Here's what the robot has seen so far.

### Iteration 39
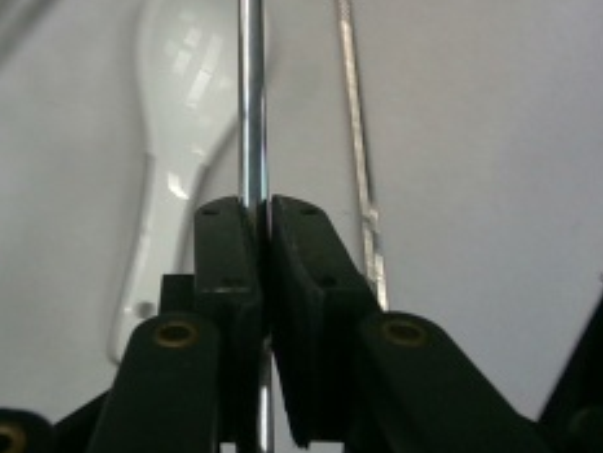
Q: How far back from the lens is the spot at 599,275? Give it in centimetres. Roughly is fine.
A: 22 cm

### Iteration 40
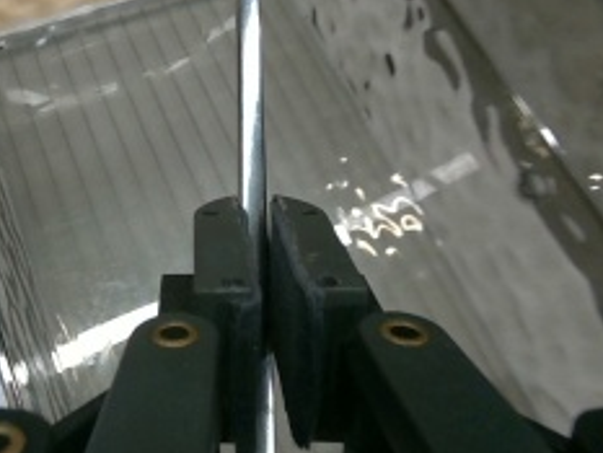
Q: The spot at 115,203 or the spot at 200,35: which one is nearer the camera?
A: the spot at 115,203
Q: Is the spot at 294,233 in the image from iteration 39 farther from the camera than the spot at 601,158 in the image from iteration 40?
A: no
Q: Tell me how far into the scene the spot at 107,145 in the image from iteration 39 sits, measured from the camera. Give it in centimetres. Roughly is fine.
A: 19 cm
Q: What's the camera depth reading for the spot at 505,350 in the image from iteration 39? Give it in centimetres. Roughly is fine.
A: 21 cm
